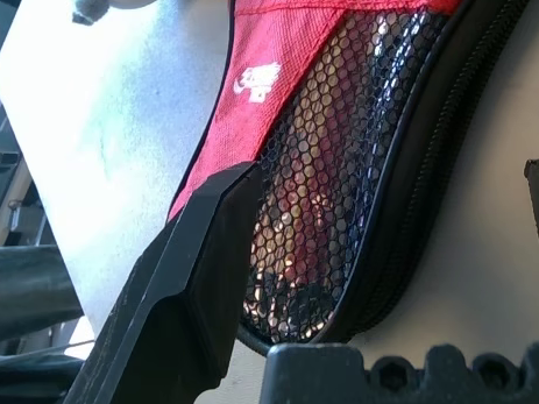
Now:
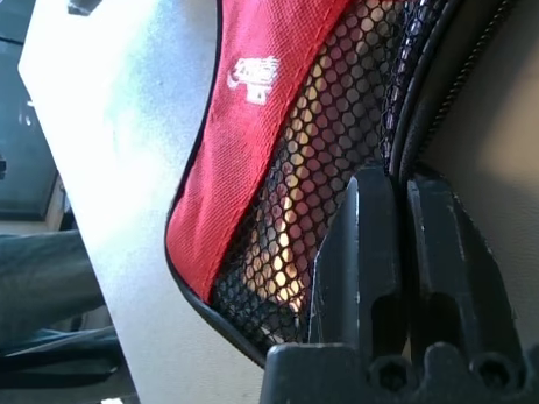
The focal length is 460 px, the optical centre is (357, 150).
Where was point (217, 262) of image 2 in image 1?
hidden
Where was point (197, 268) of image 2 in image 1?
hidden
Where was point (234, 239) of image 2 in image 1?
hidden
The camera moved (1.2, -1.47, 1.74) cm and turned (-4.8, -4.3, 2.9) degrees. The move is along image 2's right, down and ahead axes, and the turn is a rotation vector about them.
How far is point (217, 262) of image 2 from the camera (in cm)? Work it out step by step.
Match in image 1: hidden, so can't triangulate
Depth by eye ≈ 15.3 cm
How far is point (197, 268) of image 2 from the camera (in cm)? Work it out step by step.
Match in image 1: hidden, so can't triangulate
Depth by eye ≈ 16.0 cm
